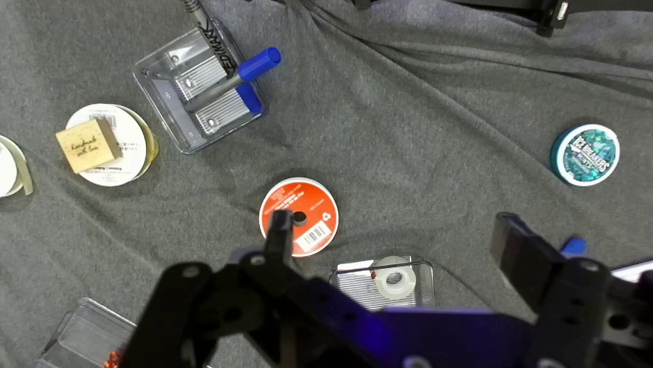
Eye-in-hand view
the spot at (187,36) camera distance: 16.8 inches
the spot at (388,337) to the spot at (538,224) straight line: 20.6 inches
front-most of the spot at (346,268), the spot at (388,337): the spot at (388,337)
